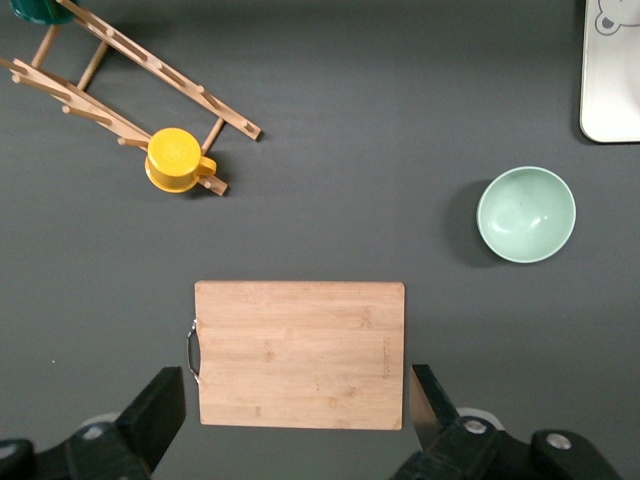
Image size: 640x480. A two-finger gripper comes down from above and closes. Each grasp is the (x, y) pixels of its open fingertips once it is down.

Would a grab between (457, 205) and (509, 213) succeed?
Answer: Yes

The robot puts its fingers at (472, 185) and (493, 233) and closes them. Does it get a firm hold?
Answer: No

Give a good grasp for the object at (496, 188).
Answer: [[505, 207], [543, 165]]

